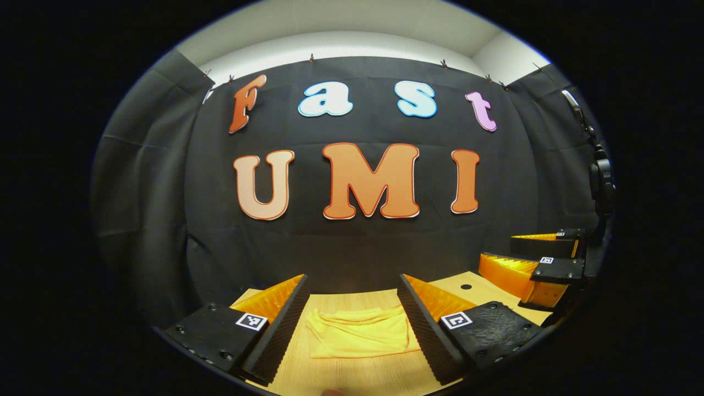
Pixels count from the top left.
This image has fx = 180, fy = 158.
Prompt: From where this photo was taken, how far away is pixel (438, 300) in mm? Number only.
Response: 88

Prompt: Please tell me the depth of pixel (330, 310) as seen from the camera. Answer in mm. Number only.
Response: 561

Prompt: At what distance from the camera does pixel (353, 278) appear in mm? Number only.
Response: 690

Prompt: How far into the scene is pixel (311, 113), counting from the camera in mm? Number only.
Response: 697

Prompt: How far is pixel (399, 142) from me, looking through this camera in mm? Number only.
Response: 663

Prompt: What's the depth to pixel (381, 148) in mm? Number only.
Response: 654

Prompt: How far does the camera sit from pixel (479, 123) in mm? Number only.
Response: 667

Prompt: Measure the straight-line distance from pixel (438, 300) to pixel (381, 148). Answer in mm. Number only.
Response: 647

